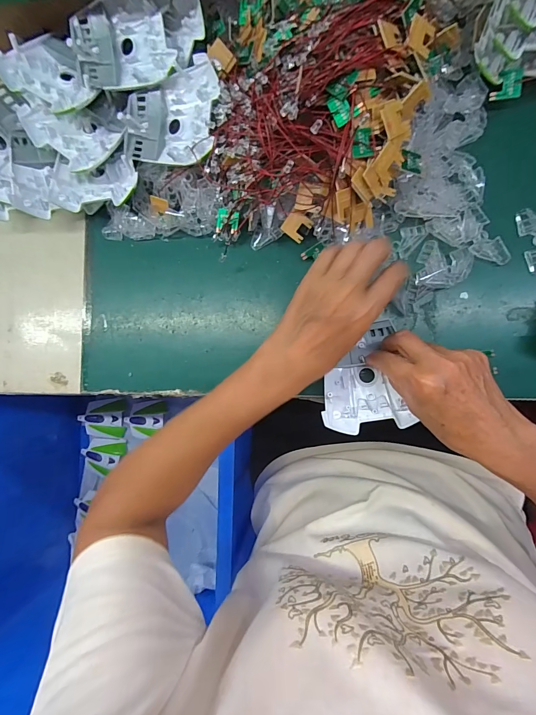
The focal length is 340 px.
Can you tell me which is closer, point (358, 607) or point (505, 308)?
point (358, 607)

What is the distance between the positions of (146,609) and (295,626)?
10.2 cm

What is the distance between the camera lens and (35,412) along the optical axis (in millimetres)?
735

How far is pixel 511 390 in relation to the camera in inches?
13.42

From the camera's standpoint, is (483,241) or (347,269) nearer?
(347,269)

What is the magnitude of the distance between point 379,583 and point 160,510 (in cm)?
20.4

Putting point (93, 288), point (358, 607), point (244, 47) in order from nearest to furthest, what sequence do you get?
1. point (358, 607)
2. point (244, 47)
3. point (93, 288)

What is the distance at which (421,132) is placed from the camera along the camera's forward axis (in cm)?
33.3

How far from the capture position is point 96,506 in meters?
0.30

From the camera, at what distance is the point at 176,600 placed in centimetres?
25.7

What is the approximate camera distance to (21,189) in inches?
14.94

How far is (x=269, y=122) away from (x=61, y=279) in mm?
313

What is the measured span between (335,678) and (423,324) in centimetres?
29.6

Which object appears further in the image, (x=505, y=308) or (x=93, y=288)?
(x=93, y=288)

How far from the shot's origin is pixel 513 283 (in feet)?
1.11

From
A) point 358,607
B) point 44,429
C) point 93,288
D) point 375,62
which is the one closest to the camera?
point 358,607

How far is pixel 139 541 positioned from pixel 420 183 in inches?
16.10

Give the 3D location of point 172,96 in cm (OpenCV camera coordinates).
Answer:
(-10.1, -27.3, 35.5)

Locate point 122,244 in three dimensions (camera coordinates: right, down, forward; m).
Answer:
(-0.177, -0.138, 0.412)

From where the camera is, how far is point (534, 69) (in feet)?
1.07

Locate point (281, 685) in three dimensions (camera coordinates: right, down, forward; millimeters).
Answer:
(8, 191, 198)

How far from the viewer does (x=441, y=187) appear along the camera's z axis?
32.4cm
